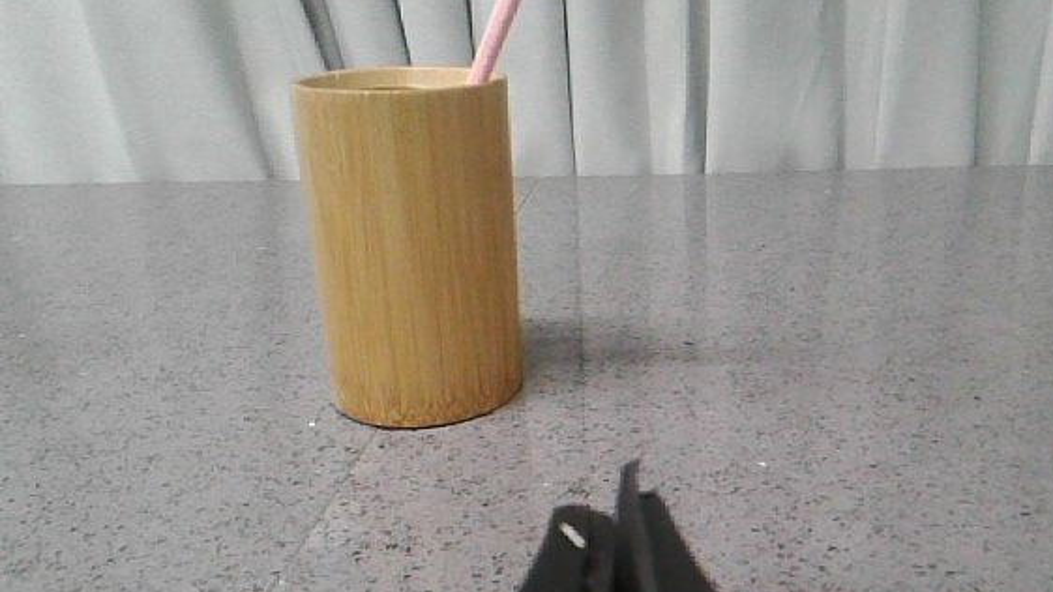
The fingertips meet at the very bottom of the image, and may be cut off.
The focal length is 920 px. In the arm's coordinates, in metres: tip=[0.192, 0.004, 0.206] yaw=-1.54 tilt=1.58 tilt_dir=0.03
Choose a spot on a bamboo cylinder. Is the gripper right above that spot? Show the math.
Bamboo cylinder: pixel (413, 244)
Where the gripper would land: below the image
Offset right in the image ≈ -0.071 m
Offset up in the image ≈ 0.227 m
Image right, in the arm's axes = (cos(yaw), sin(yaw)) = (cos(-1.54), sin(-1.54)) = (0.031, -1.000)
Image up, in the arm's axes = (-sin(yaw), cos(yaw)) = (1.000, 0.031)
Move = offset right · image right + offset up · image up = -0.071 · (0.031, -1.000) + 0.227 · (1.000, 0.031) = (0.225, 0.078) m
New position = tip + move = (0.192, 0.004) + (0.225, 0.078) = (0.417, 0.082) m
Length of the move = √(0.225² + 0.078²) = 0.238 m
Lined up (within 0.02 m)? 0.238 ≥ 0.02, so no
